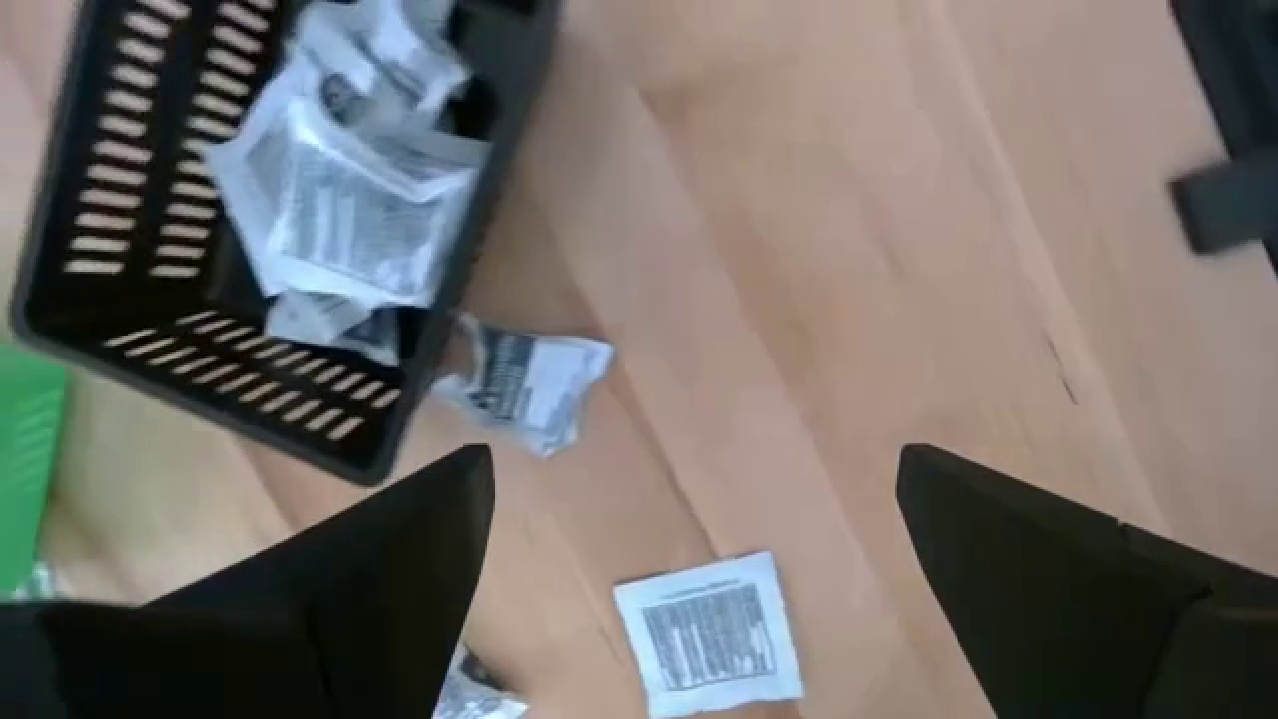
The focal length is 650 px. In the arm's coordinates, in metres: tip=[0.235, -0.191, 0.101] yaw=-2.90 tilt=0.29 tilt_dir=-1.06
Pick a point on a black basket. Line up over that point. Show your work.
Black basket: at (140, 302)
Where the gripper would land: (701, 400)
Error right in the picture: about -0.172 m
Error up in the picture: about 0.032 m
Picture right, in the arm's axes = (cos(yaw), sin(yaw)) = (cos(-2.90), sin(-2.90)) = (-0.971, -0.239)
Picture up, in the arm's axes = (-sin(yaw), cos(yaw)) = (0.239, -0.971)
Move = error right * picture right + error up * picture up = -0.172 * (-0.971, -0.239) + 0.032 * (0.239, -0.971) = (0.175, 0.010) m
New position = tip + move = (0.235, -0.191) + (0.175, 0.010) = (0.410, -0.181) m
Length of the move = sqrt(0.175^2 + 0.010^2) = 0.175 m
Lined up before moving (within 0.02 m)? 0.175 >= 0.02, so no
